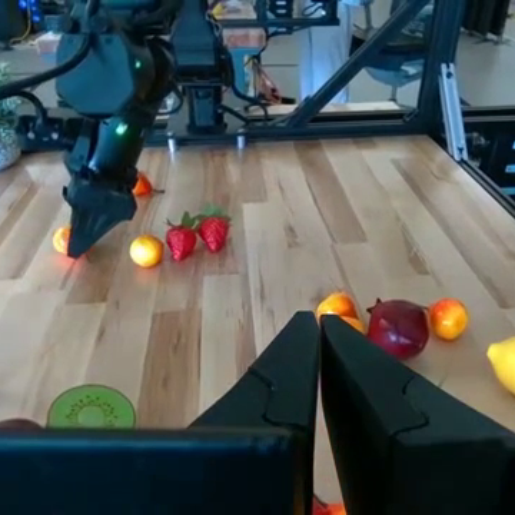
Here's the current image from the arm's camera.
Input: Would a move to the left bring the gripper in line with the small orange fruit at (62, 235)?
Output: yep
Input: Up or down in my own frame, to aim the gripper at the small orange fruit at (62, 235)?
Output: down
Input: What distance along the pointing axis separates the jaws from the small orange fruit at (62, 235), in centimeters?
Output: about 35.9 centimeters
